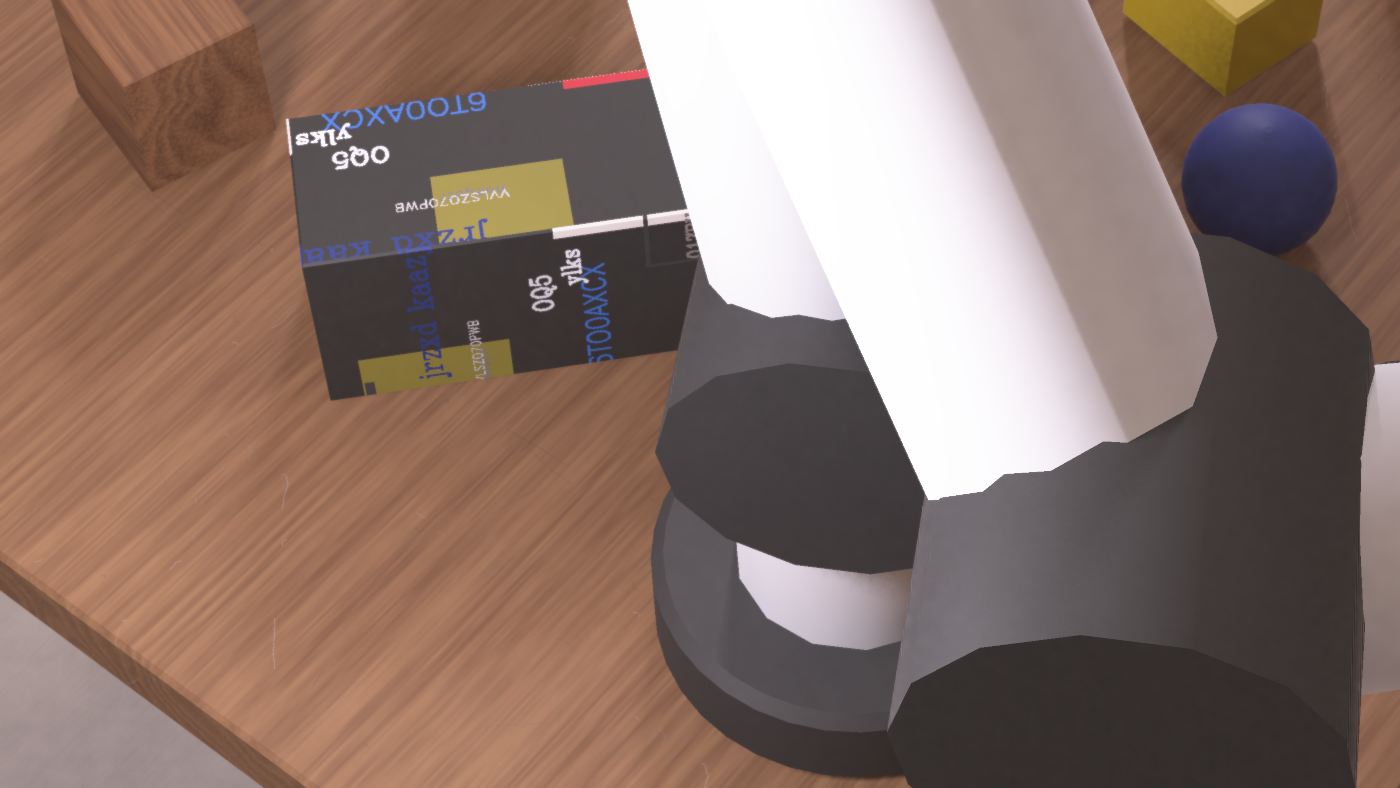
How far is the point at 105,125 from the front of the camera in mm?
1094

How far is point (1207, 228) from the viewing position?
3.371 ft

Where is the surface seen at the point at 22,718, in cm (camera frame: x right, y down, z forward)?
(-40.4, 19.3, 182.2)

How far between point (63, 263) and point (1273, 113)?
1.370 ft

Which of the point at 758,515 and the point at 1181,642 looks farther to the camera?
the point at 758,515

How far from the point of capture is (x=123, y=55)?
41.07 inches

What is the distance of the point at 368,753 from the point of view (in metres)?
0.943

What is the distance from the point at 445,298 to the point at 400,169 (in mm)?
44

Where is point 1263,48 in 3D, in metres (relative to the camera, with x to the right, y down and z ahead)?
(0.200, -0.123, 1.085)

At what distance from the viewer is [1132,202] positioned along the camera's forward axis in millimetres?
628

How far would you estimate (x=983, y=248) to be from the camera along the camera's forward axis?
61.8cm

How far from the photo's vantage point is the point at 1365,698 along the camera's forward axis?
944 mm

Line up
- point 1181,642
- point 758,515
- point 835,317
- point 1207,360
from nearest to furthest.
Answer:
point 1181,642, point 1207,360, point 835,317, point 758,515

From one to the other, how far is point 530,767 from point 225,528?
0.448 feet

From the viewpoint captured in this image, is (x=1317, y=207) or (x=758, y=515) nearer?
(x=758, y=515)

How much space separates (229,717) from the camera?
952 mm

